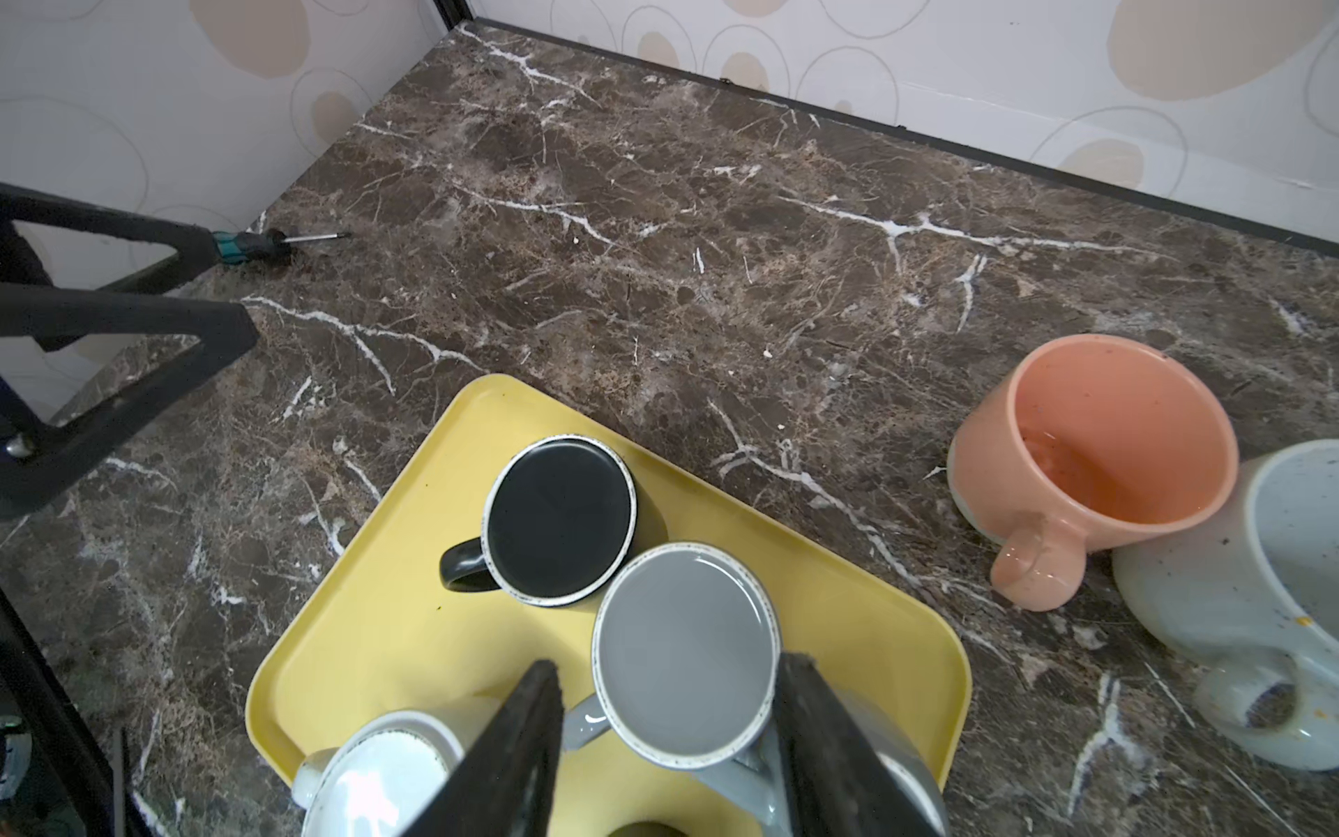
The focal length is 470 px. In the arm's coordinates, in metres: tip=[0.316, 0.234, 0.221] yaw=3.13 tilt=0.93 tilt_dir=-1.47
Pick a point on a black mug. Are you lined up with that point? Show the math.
Black mug: at (569, 513)
Where the gripper would land if lowered vertically: (702, 670)
Gap right in the image ≈ -0.065 m
Gap up in the image ≈ 0.064 m
Image right, in the arm's axes = (cos(yaw), sin(yaw)) = (cos(3.13), sin(3.13)) = (-1.000, 0.012)
Image up, in the arm's axes = (-sin(yaw), cos(yaw)) = (-0.012, -1.000)
Move = gap right × image right + gap up × image up = -0.065 × (-1.000, 0.012) + 0.064 × (-0.012, -1.000) = (0.064, -0.065) m
Goal = tip + move = (0.316, 0.234) + (0.064, -0.065) = (0.380, 0.169) m
Length of the move = √(0.064² + (-0.065)²) = 0.091 m
Lined up (within 0.02 m)? 0.091 ≥ 0.02, so no
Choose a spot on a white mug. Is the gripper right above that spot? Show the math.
White mug: at (1201, 594)
Where the gripper would land if lowered vertically: (702, 670)
Gap right in the image ≈ 0.221 m
Gap up in the image ≈ 0.026 m
Image right, in the arm's axes = (cos(yaw), sin(yaw)) = (cos(3.13), sin(3.13)) = (-1.000, 0.012)
Image up, in the arm's axes = (-sin(yaw), cos(yaw)) = (-0.012, -1.000)
Move = gap right × image right + gap up × image up = 0.221 × (-1.000, 0.012) + 0.026 × (-0.012, -1.000) = (-0.221, -0.023) m
Goal = tip + move = (0.316, 0.234) + (-0.221, -0.023) = (0.095, 0.211) m
Length of the move = √((-0.221)² + (-0.023)²) = 0.222 m
Lined up (within 0.02 m)? 0.222 ≥ 0.02, so no
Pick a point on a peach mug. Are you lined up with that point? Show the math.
Peach mug: at (1095, 448)
Where the gripper would land if lowered vertically: (702, 670)
Gap right in the image ≈ 0.226 m
Gap up in the image ≈ 0.104 m
Image right, in the arm's axes = (cos(yaw), sin(yaw)) = (cos(3.13), sin(3.13)) = (-1.000, 0.012)
Image up, in the arm's axes = (-sin(yaw), cos(yaw)) = (-0.012, -1.000)
Move = gap right × image right + gap up × image up = 0.226 × (-1.000, 0.012) + 0.104 × (-0.012, -1.000) = (-0.227, -0.101) m
Goal = tip + move = (0.316, 0.234) + (-0.227, -0.101) = (0.089, 0.133) m
Length of the move = √((-0.227)² + (-0.101)²) = 0.248 m
Lined up (within 0.02 m)? 0.248 ≥ 0.02, so no
